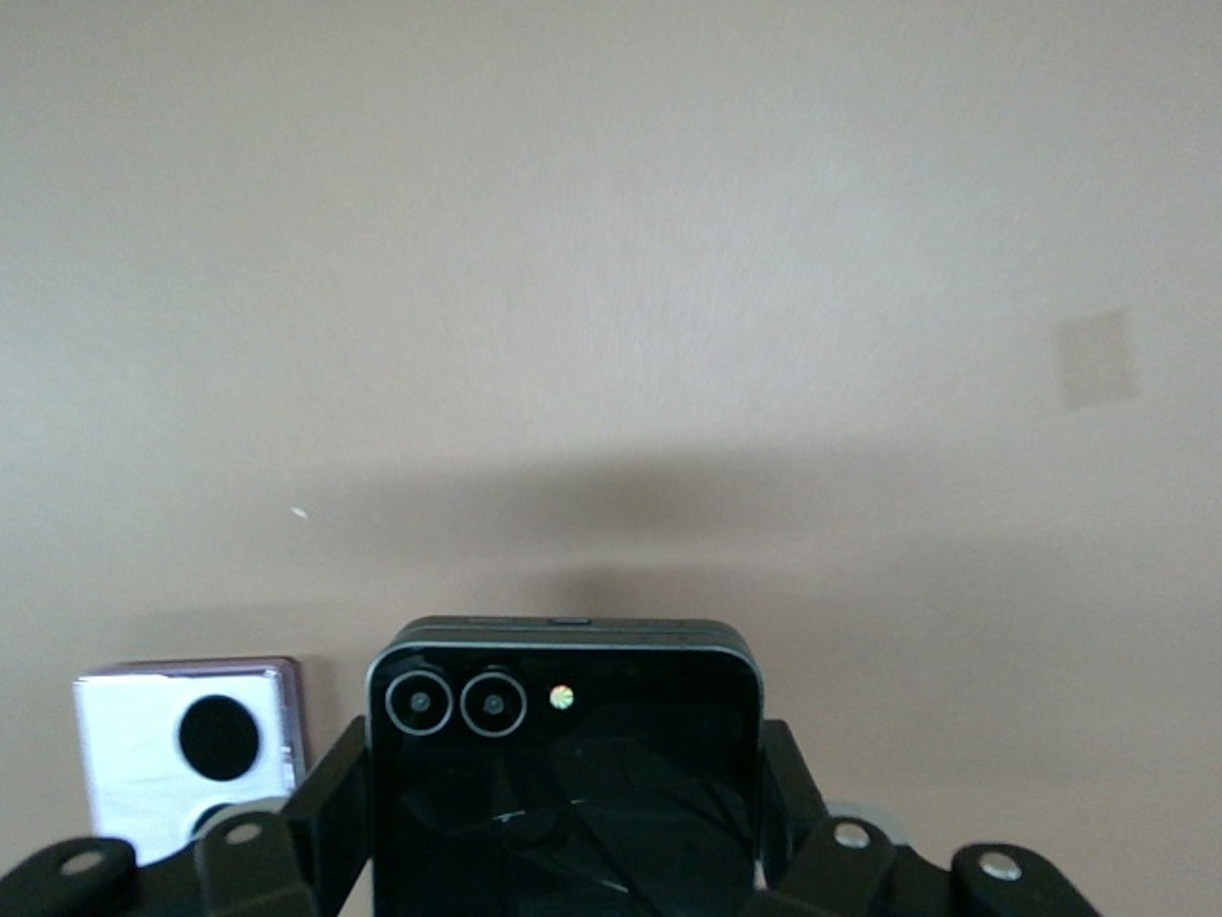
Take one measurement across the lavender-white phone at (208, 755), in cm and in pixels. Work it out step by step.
Actual size ≈ 7.9 cm
Opposite edges: (86, 768), (304, 746)
Apparent size = √((304 - 86)² + (768 - 746)²) = 219 px
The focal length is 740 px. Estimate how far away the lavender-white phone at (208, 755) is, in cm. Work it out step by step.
Depth = focal length × actual size / apparent size = 740 × 7.9 / 219 = 26.7 cm
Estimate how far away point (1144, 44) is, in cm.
23.1
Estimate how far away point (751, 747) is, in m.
0.131
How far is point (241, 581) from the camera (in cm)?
27.0
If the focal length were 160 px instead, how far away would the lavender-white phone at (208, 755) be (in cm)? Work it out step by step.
Depth = focal length × actual size / apparent size = 160 × 7.9 / 219 = 5.8 cm
